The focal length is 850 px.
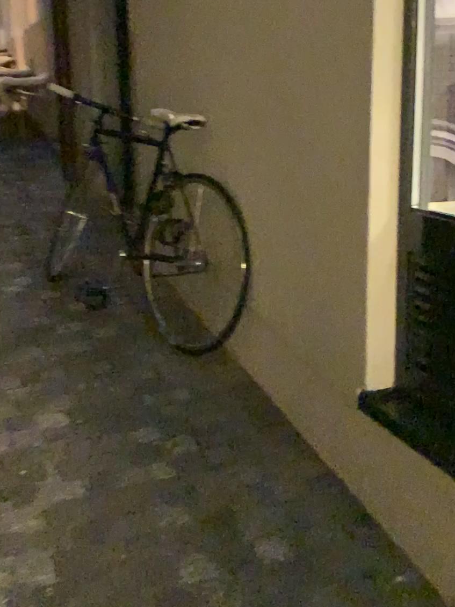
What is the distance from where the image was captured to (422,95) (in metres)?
1.99

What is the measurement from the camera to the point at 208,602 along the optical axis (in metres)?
1.93

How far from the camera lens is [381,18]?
75.0 inches

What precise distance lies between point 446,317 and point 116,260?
90.3 inches

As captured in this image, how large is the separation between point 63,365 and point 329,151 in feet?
4.66

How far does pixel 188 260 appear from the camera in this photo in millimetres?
3174

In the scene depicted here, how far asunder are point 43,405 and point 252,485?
0.82 metres

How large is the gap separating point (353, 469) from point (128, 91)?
257 cm

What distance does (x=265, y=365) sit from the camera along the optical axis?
274cm

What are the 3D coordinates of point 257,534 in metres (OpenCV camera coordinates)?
(0.07, 0.56, 2.16)

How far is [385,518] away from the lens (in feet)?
6.92

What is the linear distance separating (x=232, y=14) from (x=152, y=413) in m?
1.30

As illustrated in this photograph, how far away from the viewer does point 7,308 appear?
3.60 meters

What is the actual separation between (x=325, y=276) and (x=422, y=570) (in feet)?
2.39

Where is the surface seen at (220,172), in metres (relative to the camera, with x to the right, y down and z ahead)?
(-0.02, -0.46, 2.94)

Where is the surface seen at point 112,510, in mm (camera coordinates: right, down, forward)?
(-300, 532, 2257)

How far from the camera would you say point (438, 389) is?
1.95 meters

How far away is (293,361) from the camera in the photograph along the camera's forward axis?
8.31 ft
